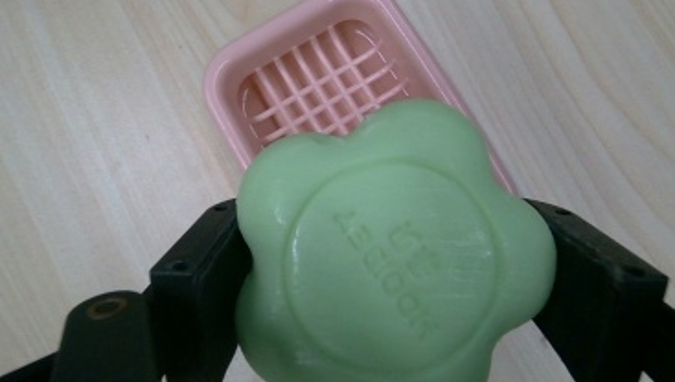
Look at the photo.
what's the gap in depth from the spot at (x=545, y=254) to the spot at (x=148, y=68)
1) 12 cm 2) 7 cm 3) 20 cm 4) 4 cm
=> 1)
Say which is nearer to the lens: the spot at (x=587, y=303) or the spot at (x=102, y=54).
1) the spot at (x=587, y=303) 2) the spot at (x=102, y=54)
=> 1)
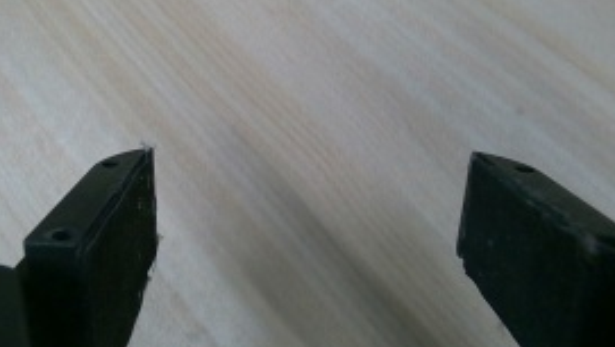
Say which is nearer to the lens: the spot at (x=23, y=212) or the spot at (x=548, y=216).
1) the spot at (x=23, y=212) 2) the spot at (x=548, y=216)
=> 2)
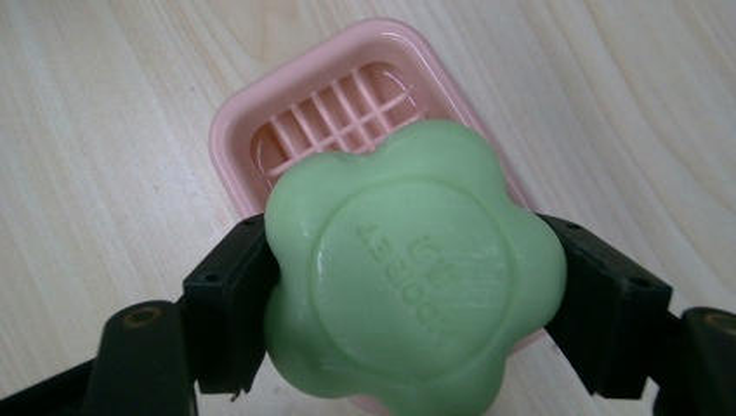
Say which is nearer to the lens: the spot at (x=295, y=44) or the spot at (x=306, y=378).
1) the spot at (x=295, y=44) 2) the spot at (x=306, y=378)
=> 2)
